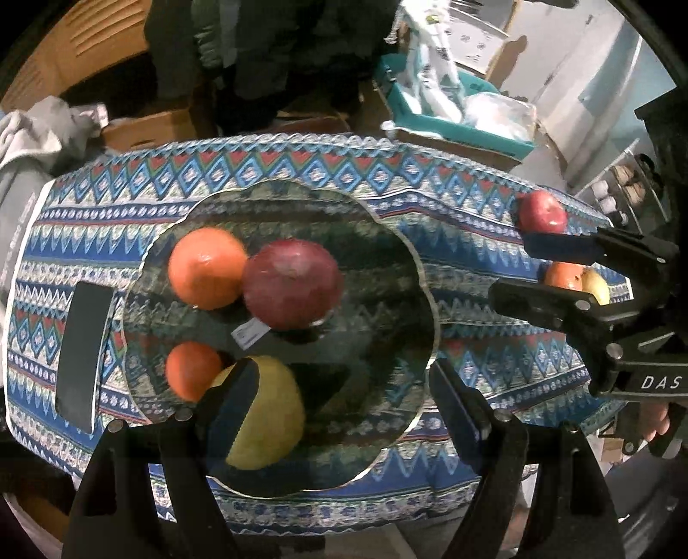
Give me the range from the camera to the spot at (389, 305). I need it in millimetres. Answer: approx. 226 millimetres
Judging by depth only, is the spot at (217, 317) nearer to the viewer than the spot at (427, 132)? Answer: yes
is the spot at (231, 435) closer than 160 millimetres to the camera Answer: yes
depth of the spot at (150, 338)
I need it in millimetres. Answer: approx. 200 millimetres
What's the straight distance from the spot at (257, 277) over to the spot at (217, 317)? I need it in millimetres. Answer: approx. 81 millimetres
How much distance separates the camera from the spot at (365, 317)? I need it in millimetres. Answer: approx. 226 millimetres
